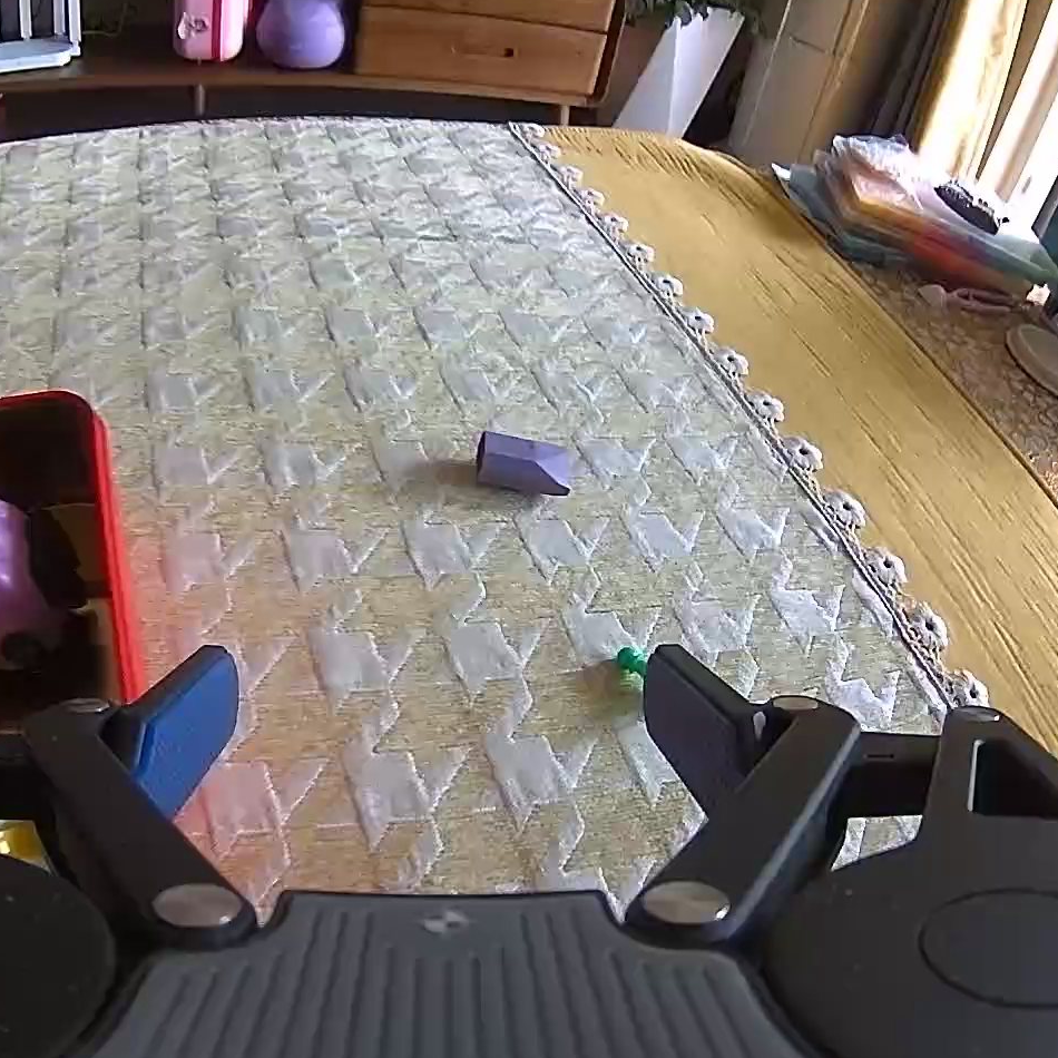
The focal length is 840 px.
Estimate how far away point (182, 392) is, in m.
0.34
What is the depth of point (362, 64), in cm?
149.2
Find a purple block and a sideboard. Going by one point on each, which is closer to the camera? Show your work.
Purple block: pixel (521, 464), depth ≈ 32.0 cm
Sideboard: pixel (491, 7), depth ≈ 144.5 cm
Comparison: 32.0 < 144.5
Closer to the camera: purple block
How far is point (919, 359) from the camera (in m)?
0.46
